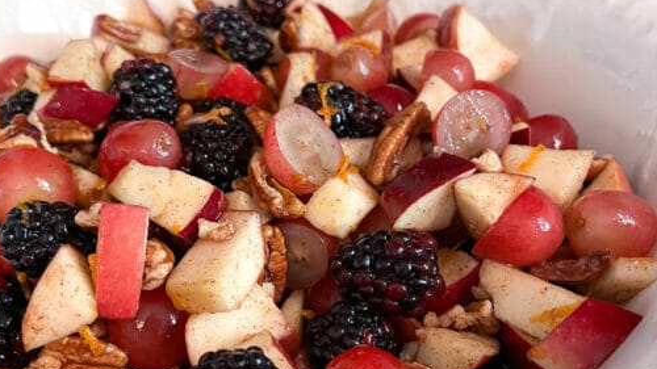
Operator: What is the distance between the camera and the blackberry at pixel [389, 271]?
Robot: ~270 mm
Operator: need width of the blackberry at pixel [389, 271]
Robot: ~16 mm
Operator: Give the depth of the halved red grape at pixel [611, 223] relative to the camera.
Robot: ~283 mm
